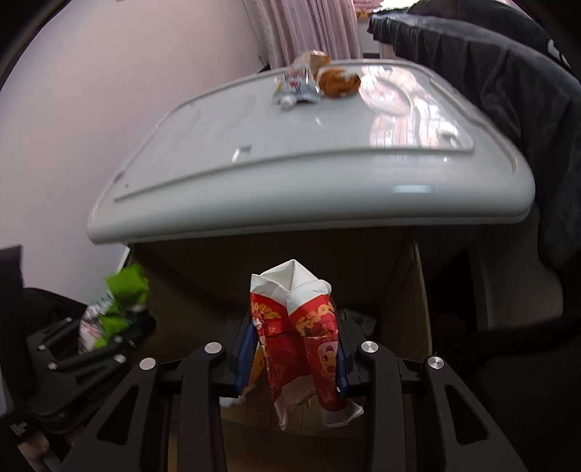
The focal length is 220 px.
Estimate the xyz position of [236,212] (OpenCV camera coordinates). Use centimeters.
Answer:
(-4.7, -3.2, 17.9)

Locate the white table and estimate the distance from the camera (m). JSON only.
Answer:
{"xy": [326, 153], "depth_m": 0.192}

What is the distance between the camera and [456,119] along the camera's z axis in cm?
19.0

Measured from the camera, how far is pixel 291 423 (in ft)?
1.166

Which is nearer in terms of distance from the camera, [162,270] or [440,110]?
[440,110]

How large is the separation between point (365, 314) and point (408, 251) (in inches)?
10.10

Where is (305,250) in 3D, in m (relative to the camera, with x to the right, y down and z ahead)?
(0.013, -0.001, 0.238)

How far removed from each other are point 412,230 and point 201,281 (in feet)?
1.122

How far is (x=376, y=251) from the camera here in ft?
0.734

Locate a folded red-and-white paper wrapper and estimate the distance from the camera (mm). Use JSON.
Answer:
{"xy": [298, 326], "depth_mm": 91}

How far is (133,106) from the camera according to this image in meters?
0.532

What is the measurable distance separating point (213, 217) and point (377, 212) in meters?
0.135

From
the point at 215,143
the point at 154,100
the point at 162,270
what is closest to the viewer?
the point at 215,143

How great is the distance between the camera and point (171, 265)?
1.058 ft

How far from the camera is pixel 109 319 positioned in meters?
0.118

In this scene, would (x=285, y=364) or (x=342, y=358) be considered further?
(x=285, y=364)

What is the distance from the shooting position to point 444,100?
221mm

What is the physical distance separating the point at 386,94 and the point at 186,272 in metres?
0.422

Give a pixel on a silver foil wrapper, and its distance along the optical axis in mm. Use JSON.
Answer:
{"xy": [299, 85], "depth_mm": 269}

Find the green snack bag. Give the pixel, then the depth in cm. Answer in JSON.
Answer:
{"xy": [123, 294], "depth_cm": 13.8}

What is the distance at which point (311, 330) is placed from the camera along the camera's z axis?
0.287 ft

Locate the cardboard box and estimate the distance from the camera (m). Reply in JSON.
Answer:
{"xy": [403, 290], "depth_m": 0.208}
